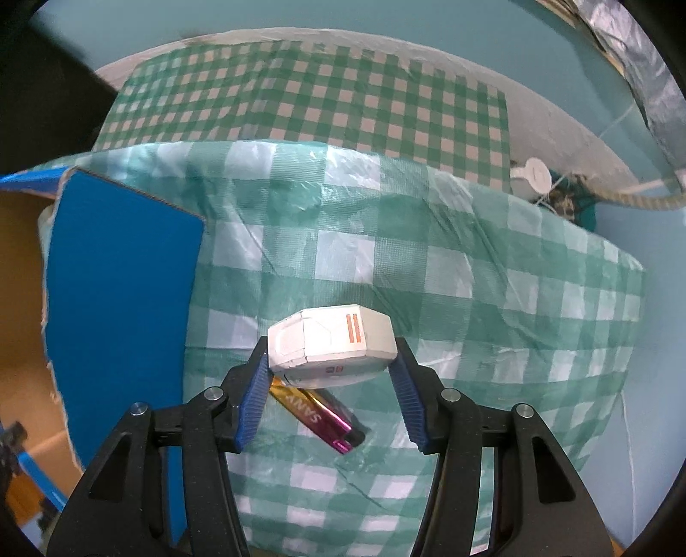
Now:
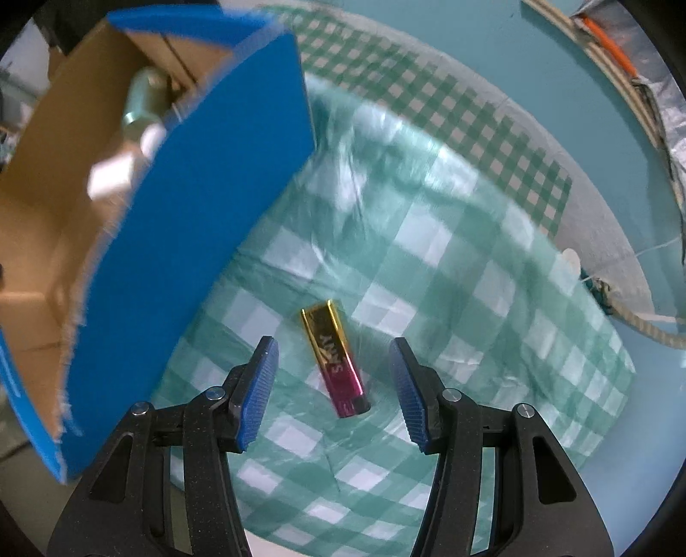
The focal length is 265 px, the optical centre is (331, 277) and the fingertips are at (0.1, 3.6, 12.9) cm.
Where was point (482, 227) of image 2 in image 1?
[407, 214]
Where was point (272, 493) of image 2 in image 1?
[325, 525]
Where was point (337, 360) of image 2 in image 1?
[312, 411]
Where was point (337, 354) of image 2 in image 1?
[308, 407]
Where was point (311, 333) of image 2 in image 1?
[278, 397]
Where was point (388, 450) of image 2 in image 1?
[406, 460]
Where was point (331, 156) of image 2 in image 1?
[221, 222]
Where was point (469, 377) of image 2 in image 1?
[456, 371]
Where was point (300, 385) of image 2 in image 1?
[295, 438]
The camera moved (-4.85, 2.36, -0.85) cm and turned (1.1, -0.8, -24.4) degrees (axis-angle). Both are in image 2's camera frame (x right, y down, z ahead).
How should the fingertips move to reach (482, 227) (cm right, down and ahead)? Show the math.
Same point in image 1: (407, 214)
Lens distortion: too large to triangulate
Depth ~ 16.7 cm
Right of the camera ~ 10.9 cm
Down from the camera ~ -3.6 cm
From the fingertips = (right, down, depth) - fingertips = (10.9, -3.6, 16.7) - (0.1, 3.6, 12.9) = (10.8, -7.2, 3.8) cm
Between the fingers? no
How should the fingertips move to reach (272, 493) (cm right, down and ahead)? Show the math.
Same point in image 1: (325, 525)
Lens distortion: too large to triangulate
Depth ~ 16.8 cm
Right of the camera ~ -5.1 cm
Down from the camera ~ 18.8 cm
From the fingertips = (right, down, depth) - fingertips = (-5.1, 18.8, 16.8) - (0.1, 3.6, 12.9) = (-5.2, 15.2, 3.9) cm
Between the fingers? no
